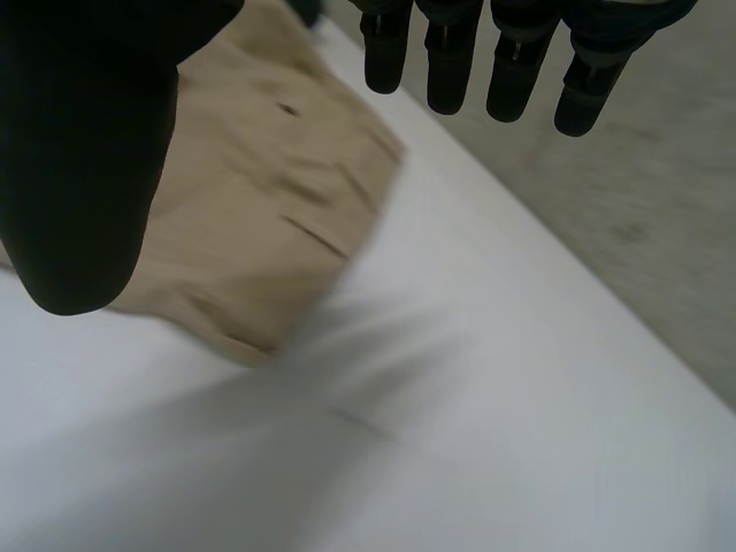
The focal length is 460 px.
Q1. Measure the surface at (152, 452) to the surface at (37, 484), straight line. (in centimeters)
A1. 3.5 cm

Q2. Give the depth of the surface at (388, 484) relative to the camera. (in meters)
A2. 0.211 m

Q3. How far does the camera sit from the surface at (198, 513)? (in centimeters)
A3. 16.2 cm

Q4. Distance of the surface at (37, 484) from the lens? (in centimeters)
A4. 14.5 cm

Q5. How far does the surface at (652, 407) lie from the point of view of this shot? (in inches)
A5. 16.5 in

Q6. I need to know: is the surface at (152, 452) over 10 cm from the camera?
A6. Yes

